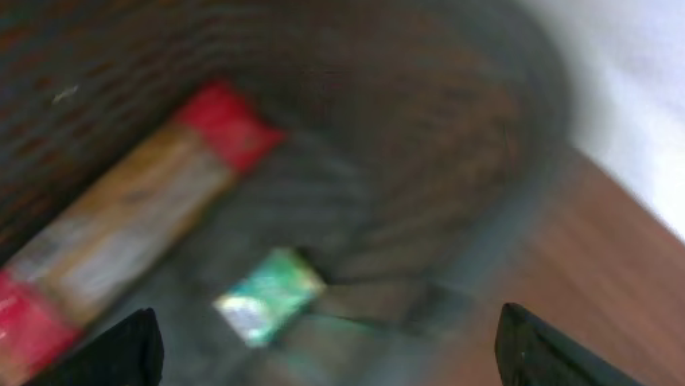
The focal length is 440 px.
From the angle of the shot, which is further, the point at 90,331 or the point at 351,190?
the point at 351,190

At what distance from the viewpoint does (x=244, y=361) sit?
1.283 ft

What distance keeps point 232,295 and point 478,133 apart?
0.258 meters

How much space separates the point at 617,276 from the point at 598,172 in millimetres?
131

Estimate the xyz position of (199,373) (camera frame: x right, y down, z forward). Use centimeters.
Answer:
(-12.4, 15.7, 38.2)

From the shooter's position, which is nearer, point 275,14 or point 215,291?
point 275,14

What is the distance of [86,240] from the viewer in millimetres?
363

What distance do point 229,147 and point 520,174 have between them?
278 mm

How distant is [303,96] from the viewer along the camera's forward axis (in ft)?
1.405

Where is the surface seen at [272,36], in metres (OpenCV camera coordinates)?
(-0.063, -0.142, 0.390)

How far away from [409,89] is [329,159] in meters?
0.159

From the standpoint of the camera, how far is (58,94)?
30.3 cm

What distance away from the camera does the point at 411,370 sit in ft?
0.585

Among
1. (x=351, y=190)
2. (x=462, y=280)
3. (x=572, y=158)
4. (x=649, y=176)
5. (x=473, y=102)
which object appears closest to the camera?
(x=462, y=280)

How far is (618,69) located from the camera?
18.61 inches

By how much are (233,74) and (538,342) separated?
428mm

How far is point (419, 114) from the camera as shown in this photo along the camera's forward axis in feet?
1.083

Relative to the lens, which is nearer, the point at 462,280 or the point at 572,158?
the point at 462,280

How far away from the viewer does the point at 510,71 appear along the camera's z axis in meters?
0.248

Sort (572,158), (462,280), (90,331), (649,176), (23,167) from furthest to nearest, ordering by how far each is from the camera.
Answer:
1. (649,176)
2. (90,331)
3. (23,167)
4. (572,158)
5. (462,280)

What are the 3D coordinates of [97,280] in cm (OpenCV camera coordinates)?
(-20.3, 7.3, 36.0)

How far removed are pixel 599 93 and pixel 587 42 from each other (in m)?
0.066

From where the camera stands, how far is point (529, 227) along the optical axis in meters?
0.197
